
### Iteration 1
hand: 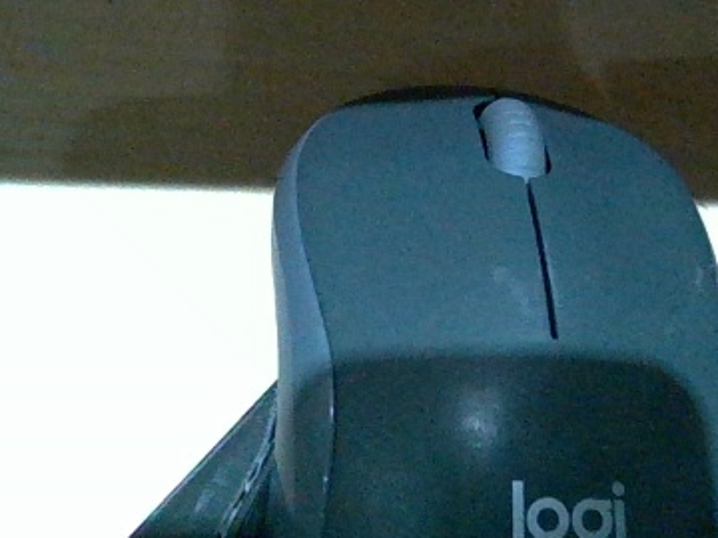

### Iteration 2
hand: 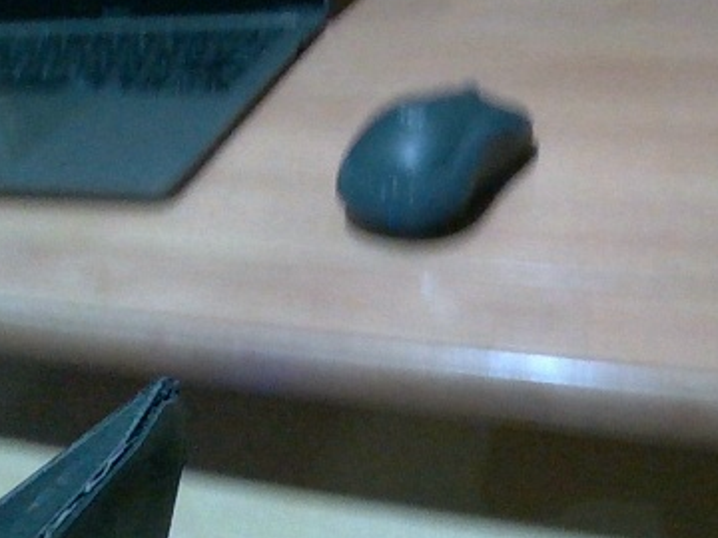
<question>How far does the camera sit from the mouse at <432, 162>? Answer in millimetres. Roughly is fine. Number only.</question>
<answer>291</answer>
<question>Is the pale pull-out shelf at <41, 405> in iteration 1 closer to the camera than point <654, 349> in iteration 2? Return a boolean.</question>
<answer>true</answer>
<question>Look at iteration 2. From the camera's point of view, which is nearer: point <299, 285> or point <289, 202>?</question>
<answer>point <299, 285></answer>
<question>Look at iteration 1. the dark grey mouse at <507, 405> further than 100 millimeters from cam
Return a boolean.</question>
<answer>false</answer>
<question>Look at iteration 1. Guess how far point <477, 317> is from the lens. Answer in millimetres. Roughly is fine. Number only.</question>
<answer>83</answer>
